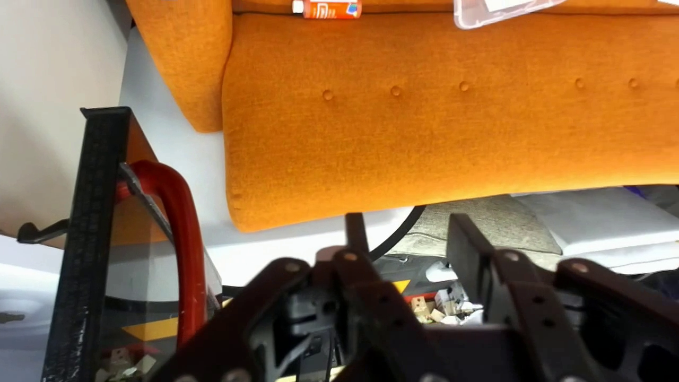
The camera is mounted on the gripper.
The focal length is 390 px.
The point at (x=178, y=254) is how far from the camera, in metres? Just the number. 0.260
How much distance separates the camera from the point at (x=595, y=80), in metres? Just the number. 1.041
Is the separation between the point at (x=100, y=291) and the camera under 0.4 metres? Yes.
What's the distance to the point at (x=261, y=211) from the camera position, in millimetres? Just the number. 960
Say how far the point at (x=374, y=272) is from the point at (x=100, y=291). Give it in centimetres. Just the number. 18.8
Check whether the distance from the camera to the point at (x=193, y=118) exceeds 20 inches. Yes.
